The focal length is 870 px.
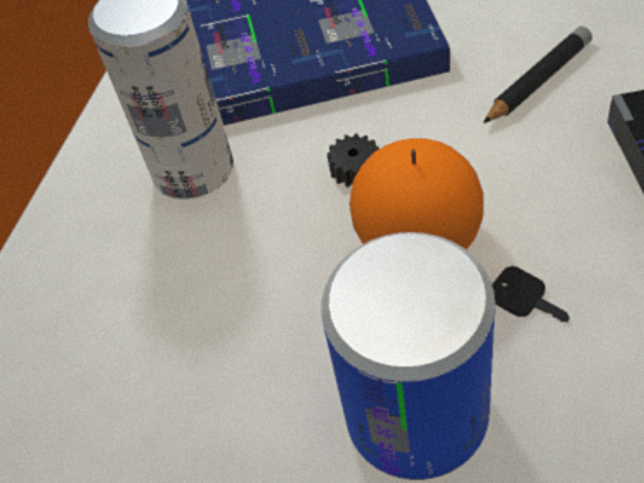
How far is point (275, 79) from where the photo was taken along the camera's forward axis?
59.0 cm

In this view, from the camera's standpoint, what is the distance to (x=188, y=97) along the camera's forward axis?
499 millimetres

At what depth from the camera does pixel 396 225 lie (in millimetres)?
462

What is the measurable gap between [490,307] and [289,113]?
0.280m

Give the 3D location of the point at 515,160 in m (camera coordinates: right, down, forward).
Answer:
(0.124, -0.052, 0.551)

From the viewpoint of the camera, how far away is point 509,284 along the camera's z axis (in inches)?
19.36

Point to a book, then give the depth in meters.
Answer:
(315, 32), 0.615 meters

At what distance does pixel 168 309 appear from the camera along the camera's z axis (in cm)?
51.6

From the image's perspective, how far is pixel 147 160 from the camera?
542 mm

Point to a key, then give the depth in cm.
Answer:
[523,294], 48.7 cm

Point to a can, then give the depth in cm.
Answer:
(163,87), 48.5 cm

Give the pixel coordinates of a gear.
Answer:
(349, 157)

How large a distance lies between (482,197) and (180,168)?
0.184m

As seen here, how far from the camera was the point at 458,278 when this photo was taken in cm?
37.1

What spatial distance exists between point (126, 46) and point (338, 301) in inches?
7.45

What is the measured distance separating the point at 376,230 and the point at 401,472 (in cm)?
12.5

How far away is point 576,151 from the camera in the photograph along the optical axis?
54.9 cm

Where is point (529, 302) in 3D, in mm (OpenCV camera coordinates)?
(115, 34, 483)
